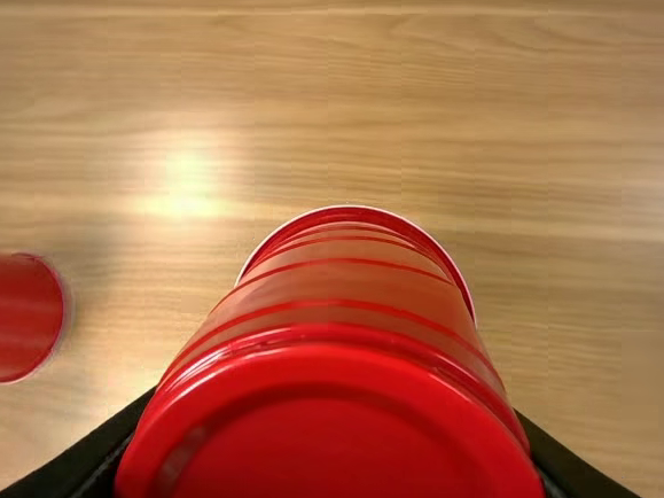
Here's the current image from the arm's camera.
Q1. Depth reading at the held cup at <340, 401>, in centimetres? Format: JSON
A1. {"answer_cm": 6.2}

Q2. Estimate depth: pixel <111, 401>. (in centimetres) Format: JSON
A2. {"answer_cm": 30.3}

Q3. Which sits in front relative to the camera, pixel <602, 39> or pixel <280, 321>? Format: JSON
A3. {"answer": "pixel <280, 321>"}

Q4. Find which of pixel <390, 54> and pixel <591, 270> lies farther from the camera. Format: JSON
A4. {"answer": "pixel <390, 54>"}

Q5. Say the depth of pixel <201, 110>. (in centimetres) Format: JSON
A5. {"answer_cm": 34.7}

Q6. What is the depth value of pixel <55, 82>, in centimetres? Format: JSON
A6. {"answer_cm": 36.4}

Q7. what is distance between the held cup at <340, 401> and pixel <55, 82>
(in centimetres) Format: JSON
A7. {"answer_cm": 41.6}

